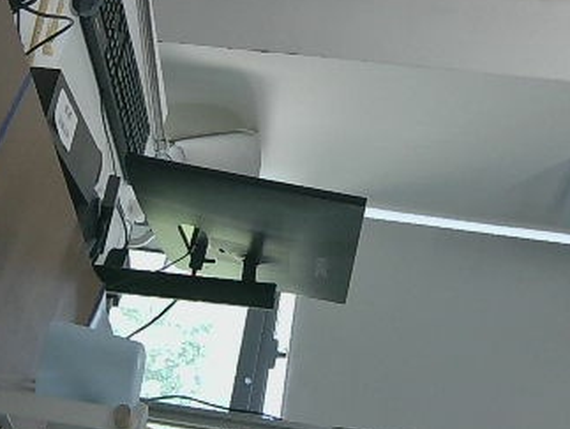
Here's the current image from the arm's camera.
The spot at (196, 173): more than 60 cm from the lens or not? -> yes
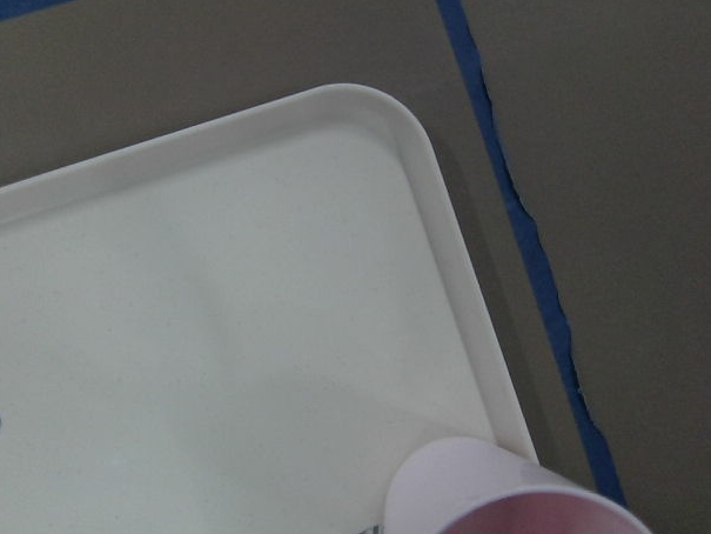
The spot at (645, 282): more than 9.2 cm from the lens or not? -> yes
